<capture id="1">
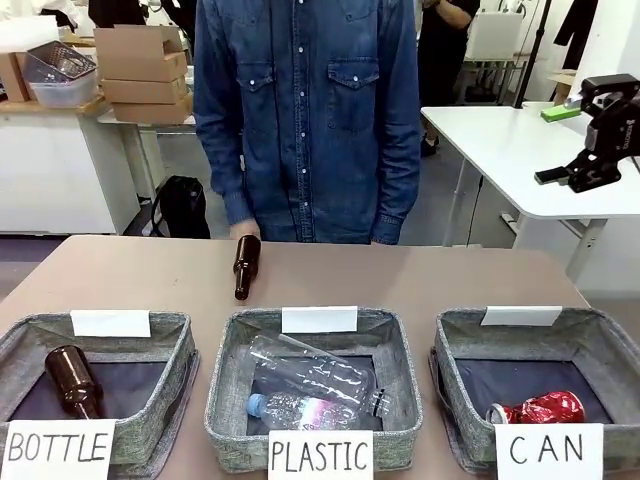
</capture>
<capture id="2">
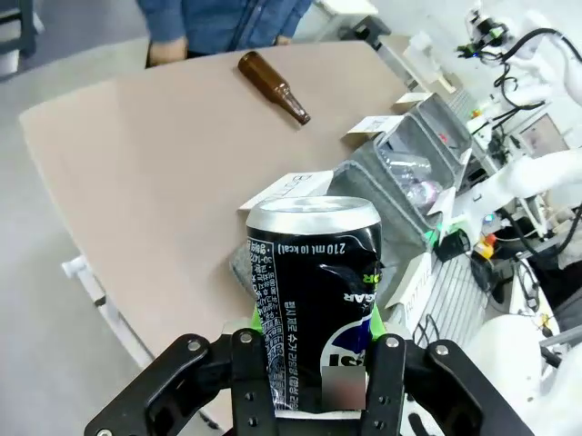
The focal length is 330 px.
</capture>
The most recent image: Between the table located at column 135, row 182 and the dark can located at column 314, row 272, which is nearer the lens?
dark can
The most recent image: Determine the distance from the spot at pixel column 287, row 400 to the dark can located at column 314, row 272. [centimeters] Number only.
5.5
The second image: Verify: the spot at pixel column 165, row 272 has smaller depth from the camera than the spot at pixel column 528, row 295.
yes
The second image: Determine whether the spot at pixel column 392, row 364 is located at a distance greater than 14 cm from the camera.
no
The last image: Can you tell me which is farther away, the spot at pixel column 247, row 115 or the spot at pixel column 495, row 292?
spot at pixel column 495, row 292
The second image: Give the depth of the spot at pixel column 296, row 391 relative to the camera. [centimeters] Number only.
11.1
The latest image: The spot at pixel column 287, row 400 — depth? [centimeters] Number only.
11.2
